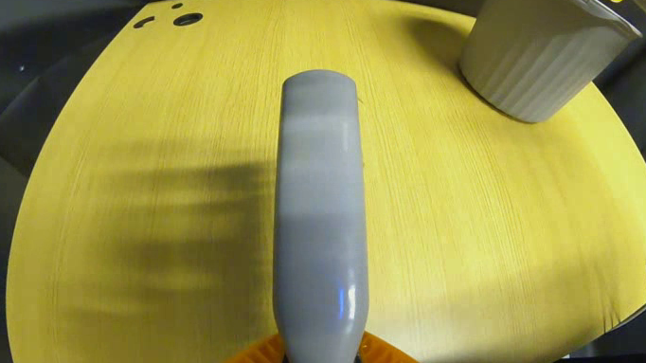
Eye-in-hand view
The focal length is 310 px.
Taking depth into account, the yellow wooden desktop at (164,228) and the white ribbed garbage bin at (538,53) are 410 mm apart.
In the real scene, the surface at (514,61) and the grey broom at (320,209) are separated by 317 mm, point to point.
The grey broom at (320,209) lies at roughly 107 mm from the camera.
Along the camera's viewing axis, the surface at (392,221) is 247 mm out.
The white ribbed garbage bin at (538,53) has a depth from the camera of 235 mm.
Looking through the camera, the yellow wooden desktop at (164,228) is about 220 mm away.
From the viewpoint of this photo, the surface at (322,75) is 132 mm away.
